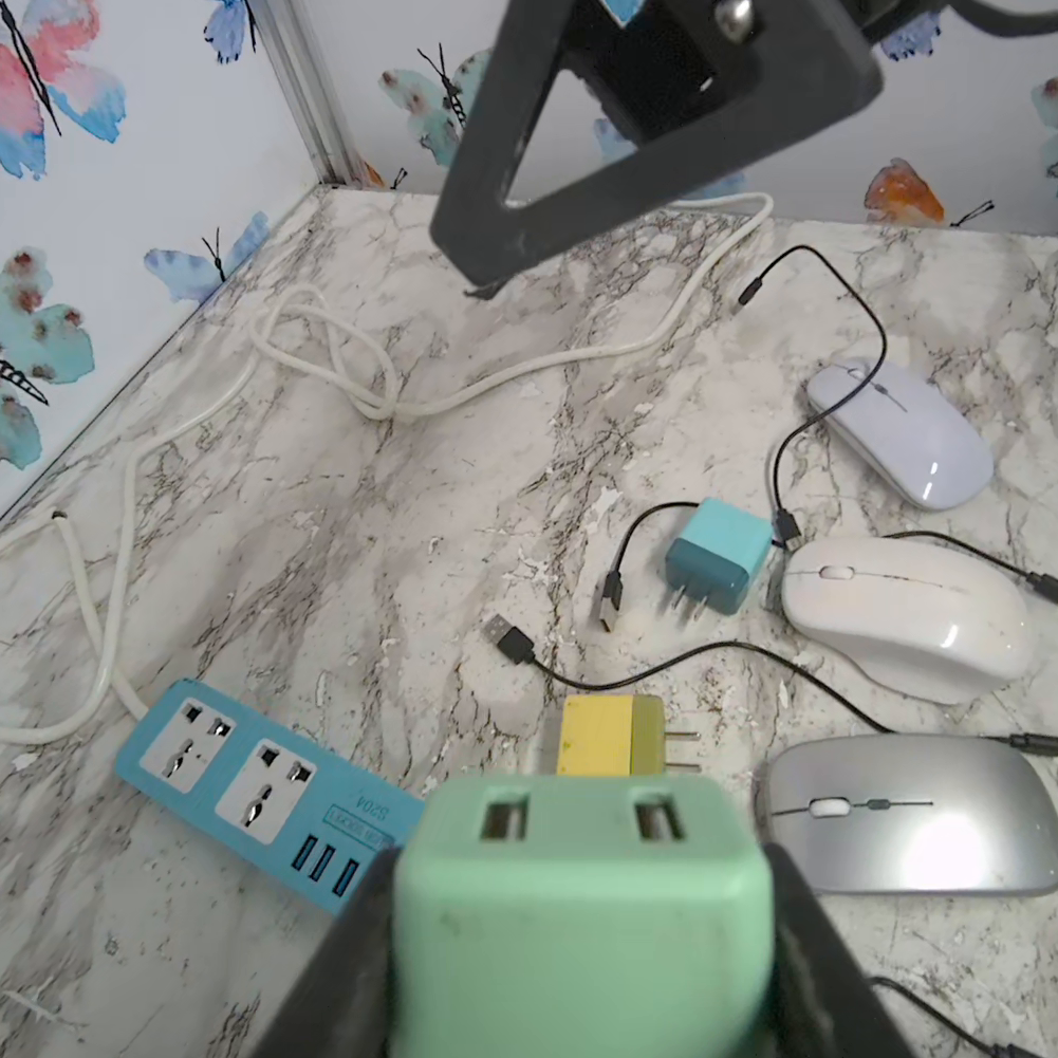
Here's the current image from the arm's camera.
[request] Can you tell me which is farther away, the green charger block at [583, 929] or the teal charger at [717, 555]?
[reply] teal charger
[request] Could you tell me the width of the teal charger at [717, 555] (cm)?
[reply] 4.2
